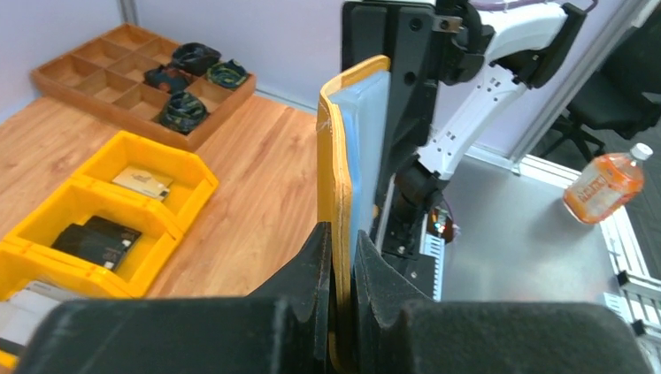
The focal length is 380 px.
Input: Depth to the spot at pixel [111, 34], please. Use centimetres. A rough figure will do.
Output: 90 centimetres
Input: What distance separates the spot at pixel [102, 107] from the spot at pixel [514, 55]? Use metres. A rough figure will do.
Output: 0.74 metres
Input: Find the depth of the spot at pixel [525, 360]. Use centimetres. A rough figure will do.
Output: 3 centimetres
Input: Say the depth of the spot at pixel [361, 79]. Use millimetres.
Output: 164 millimetres
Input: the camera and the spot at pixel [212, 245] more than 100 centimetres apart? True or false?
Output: false
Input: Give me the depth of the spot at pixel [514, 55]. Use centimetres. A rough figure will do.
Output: 54 centimetres
